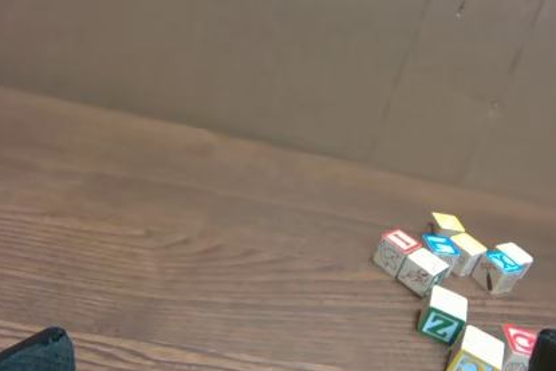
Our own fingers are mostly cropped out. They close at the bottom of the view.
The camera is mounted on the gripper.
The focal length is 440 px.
Does pointing the jaws straight at the cream-topped cube located at (474, 356) require an upward or a downward shift in the gripper camera image? Format: JSON -> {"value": "down"}
Would a move to the left bring the gripper in line with the green-Z cube located at (445, 319)? Format: JSON -> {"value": false}
hmm, the cream-topped cube located at (474, 356)... left of my hand or right? Format: JSON -> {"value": "right"}
How far should I advance the hand so its fingertips are level with the green-Z cube located at (445, 319)? Answer in cm. Format: JSON -> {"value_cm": 19.7}
How much more forward travel do the fingers need to be level with the cream-topped cube located at (474, 356)? Answer in cm. Format: JSON -> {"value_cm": 15.9}
